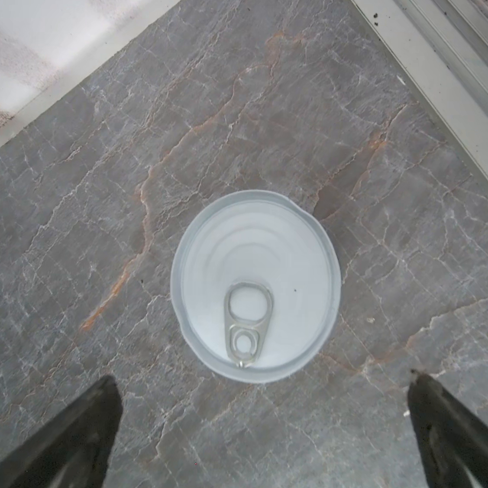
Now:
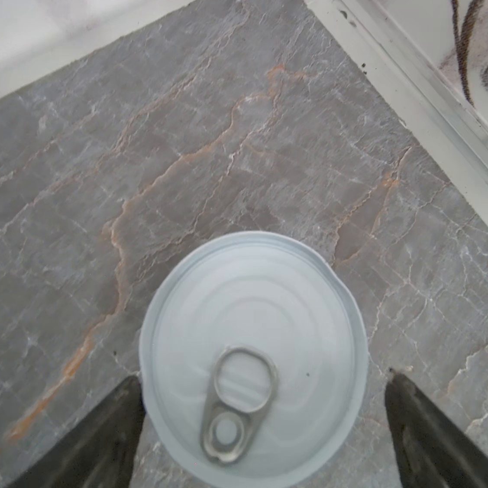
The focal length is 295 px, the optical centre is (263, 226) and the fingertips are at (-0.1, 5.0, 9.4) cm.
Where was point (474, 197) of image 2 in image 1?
[486, 156]
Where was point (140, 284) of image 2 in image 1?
[159, 233]
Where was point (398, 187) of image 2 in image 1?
[385, 148]
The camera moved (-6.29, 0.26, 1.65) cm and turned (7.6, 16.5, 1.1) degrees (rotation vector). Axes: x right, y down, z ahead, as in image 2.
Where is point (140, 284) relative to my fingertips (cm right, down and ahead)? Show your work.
In image 1: (159, 233)
Lens distortion: small
Corrected for the turn = (159, 233) rotated by (-7.6, -16.5, -1.1) degrees = (47, 281)
Disparity in x = 47 − 140 = -93 px
Pixels from centre = 47 − 263 = -216 px
Depth = (focal length × move right − pixels from centre × move ahead) / disparity = (295 × (-6.29) − (-216) × 1.65) / (-93) = (-1855.55 − (-356.4)) / (-93) = -1499.15 / (-93) = 16.1 cm
Right of the camera ≈ -6.8 cm
Down from the camera ≈ 3.0 cm
From the fingertips = (right, down, depth) − fingertips = (-6.8, 3.0, 16.1) − (-0.1, 5.0, 9.4) = (-6.7, -2.0, 6.7) cm
Between the fingers? no
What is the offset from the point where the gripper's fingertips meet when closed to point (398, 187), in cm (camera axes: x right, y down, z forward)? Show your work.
In image 1: (385, 148)
Lens distortion: small
Corrected for the turn = (385, 148) rotated by (-7.6, -16.5, -1.1) degrees = (291, 191)
Disparity in x = 291 − 398 = -107 px
Pixels from centre = 291 − 263 = 28 px
Depth = (focal length × move right − pixels from centre × move ahead) / disparity = (295 × (-6.29) − 28 × 1.65) / (-107) = (-1855.55 − 46.2) / (-107) = -1901.75 / (-107) = 17.8 cm
Right of the camera ≈ 8.1 cm
Down from the camera ≈ -2.2 cm
From the fingertips = (right, down, depth) − fingertips = (8.1, -2.2, 17.8) − (-0.1, 5.0, 9.4) = (8.2, -7.2, 8.4) cm
Between the fingers? no
